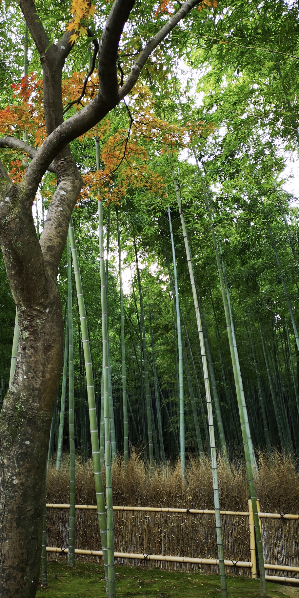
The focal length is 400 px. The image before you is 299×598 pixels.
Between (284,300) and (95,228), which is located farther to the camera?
(95,228)

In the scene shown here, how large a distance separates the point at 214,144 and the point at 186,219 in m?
1.55

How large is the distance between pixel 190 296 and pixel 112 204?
2647 mm

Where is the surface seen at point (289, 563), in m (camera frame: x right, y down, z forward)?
(1.07, 2.03, 3.04)

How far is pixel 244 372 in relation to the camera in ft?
27.4

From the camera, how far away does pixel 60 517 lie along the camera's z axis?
374cm

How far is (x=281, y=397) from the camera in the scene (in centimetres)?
779

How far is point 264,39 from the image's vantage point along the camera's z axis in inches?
94.7

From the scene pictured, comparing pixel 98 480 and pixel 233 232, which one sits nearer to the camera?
pixel 98 480

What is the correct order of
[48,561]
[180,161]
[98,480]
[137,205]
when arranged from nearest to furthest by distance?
[98,480]
[48,561]
[180,161]
[137,205]

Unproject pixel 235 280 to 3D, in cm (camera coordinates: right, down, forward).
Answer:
(134, -28, 615)

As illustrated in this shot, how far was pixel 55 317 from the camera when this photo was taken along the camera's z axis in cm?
173

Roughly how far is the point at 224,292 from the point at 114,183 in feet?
8.54

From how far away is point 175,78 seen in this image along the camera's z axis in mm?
2861

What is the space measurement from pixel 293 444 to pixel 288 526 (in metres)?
6.89

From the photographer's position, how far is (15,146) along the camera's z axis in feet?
7.78

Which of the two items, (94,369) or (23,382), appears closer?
(23,382)

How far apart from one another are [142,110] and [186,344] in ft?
18.1

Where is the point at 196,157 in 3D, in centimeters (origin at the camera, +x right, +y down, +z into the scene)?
(63, -188, 527)

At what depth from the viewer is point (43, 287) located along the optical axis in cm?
170

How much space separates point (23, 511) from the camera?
1459 mm

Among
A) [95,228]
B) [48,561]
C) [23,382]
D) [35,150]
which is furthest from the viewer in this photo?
[95,228]

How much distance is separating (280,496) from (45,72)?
11.5ft
